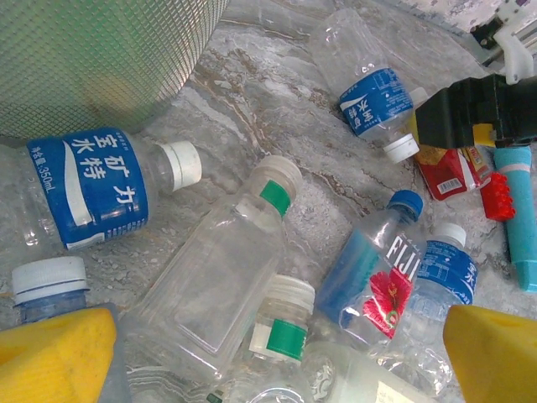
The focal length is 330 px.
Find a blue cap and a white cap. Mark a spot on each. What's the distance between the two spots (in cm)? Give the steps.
Blue cap: at (407, 197), depth ≈ 31.3 cm
White cap: at (39, 279), depth ≈ 15.8 cm
Gap in the image plane ≈ 24.5 cm
Depth gap = 31.3 - 15.8 = 15.5 cm
Total distance = √(gap in the image plane² + depth gap²) = √(24.5² + 15.5²) = 29.0 cm
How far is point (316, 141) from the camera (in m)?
0.335
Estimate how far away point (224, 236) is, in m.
0.197
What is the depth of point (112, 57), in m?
0.147
